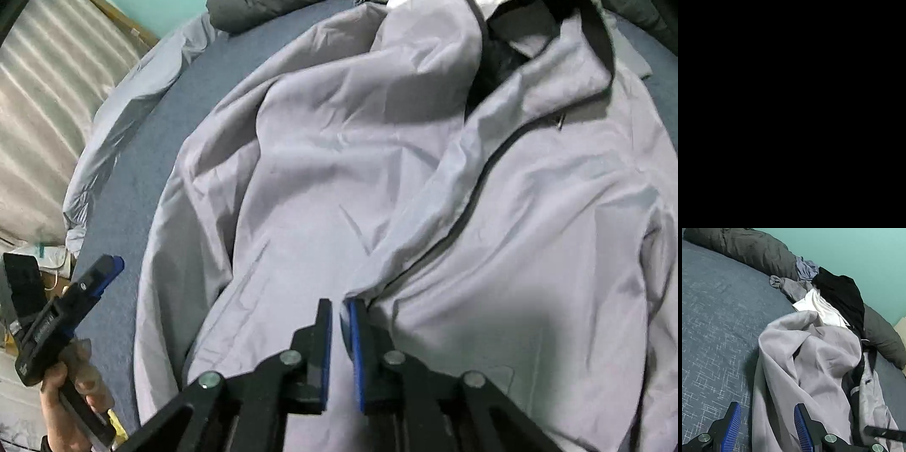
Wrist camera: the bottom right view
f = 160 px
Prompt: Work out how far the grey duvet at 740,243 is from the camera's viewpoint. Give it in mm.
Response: 645mm

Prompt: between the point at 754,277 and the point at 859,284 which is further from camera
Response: The point at 859,284

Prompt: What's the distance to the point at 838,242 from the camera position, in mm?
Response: 1049mm

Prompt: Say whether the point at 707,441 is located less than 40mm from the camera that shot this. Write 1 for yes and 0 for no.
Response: 0

